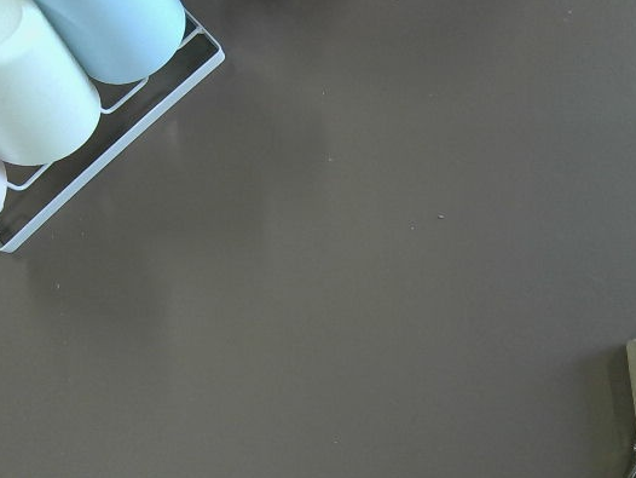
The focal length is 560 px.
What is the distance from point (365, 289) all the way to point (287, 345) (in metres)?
0.070

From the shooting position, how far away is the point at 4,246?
434mm

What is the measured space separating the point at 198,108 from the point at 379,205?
0.535ft

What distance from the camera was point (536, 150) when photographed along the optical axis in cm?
41.9

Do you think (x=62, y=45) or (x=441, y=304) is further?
(x=441, y=304)

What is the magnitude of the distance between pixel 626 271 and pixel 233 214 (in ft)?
0.937

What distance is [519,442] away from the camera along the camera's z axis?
0.391 m

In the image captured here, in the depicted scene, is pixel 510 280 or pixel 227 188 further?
pixel 227 188

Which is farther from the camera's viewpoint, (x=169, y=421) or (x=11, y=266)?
(x=11, y=266)

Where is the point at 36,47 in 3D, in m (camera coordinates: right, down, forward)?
(-0.148, -0.101, 0.290)

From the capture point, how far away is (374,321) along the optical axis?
1.346ft

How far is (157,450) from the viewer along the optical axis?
409mm

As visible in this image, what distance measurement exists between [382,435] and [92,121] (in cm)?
28.7

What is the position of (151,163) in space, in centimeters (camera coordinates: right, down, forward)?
(-13.2, -5.9, 44.1)

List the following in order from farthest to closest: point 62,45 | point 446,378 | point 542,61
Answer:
point 542,61 → point 446,378 → point 62,45

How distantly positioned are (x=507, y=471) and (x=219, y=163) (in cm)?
30.2

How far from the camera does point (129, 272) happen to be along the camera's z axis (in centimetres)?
43.0

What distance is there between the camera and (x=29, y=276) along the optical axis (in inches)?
17.14

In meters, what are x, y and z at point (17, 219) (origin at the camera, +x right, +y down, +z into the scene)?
(-0.239, -0.015, 0.441)

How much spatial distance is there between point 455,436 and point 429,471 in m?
0.030

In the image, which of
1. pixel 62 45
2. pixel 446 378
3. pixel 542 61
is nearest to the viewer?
pixel 62 45

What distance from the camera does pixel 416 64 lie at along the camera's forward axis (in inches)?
17.18

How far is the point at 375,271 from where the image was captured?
1.364 feet
